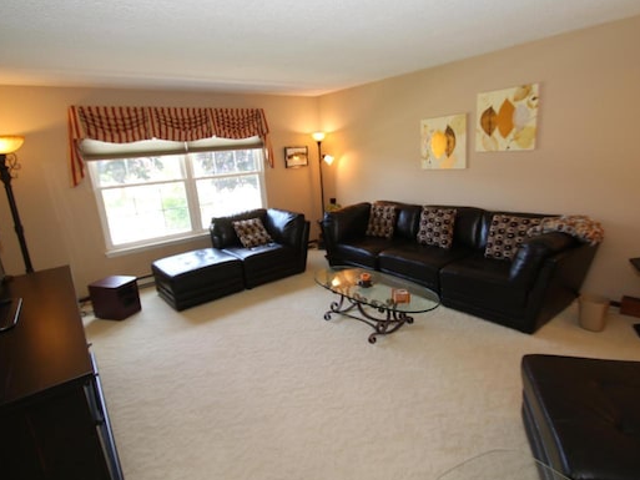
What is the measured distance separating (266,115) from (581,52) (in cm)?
378

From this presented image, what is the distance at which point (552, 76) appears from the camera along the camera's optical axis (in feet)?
9.98

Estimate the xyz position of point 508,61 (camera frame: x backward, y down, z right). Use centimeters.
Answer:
(-328, -176, 186)

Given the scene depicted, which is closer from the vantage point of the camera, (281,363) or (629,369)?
(629,369)

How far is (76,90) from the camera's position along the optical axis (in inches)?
145

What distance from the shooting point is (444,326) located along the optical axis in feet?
9.69

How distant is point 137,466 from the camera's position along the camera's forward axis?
6.03 feet

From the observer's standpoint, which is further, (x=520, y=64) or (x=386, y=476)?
(x=520, y=64)

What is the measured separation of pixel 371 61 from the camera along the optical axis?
3.42 metres

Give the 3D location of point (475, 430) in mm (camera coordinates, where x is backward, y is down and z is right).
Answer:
(-1877, 1054, 864)

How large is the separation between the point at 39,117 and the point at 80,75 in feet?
2.64

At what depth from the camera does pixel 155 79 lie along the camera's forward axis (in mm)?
3557

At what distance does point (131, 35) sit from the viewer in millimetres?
2252

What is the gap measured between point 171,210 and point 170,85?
1.55 meters

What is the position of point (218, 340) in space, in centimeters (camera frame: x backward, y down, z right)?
(-298, 88, -88)

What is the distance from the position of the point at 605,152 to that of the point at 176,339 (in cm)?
409

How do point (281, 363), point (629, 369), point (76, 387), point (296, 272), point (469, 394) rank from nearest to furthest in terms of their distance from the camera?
point (76, 387)
point (629, 369)
point (469, 394)
point (281, 363)
point (296, 272)

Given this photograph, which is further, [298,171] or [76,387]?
[298,171]

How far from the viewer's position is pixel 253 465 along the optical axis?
70.3 inches

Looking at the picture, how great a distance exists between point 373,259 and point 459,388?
6.02 feet

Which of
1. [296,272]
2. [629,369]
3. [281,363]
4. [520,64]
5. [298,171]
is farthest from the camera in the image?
[298,171]

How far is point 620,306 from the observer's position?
2.93 meters

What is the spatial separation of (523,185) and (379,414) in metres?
2.73
